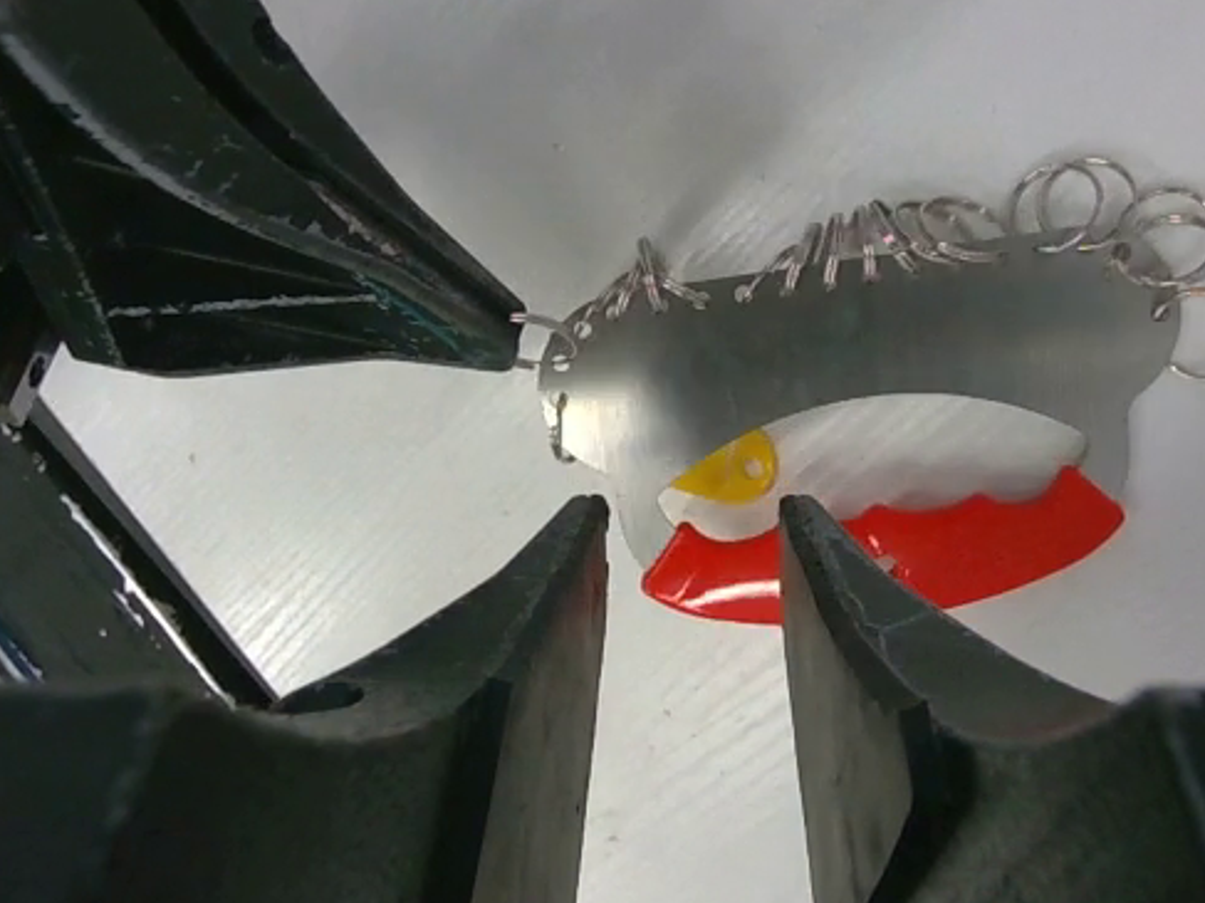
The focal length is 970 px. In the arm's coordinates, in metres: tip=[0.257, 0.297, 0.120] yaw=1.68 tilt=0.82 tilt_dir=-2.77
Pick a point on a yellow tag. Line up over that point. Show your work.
Yellow tag: pixel (736, 473)
Going straight down, the gripper lands at: (803, 427)
Offset right in the picture ≈ -0.015 m
Offset up in the picture ≈ -0.011 m
Picture right, in the arm's axes = (cos(yaw), sin(yaw)) = (cos(1.68), sin(1.68)) = (-0.109, 0.994)
Picture up, in the arm's axes = (-sin(yaw), cos(yaw)) = (-0.994, -0.109)
Move = offset right × picture right + offset up × picture up = -0.015 × (-0.109, 0.994) + (-0.011) × (-0.994, -0.109) = (0.013, -0.014) m
Target = tip + move = (0.257, 0.297) + (0.013, -0.014) = (0.270, 0.283) m
Distance to move = √(0.013² + (-0.014)²) = 0.019 m
Already lined up (within 0.02 m)? 0.019 < 0.02, so yes
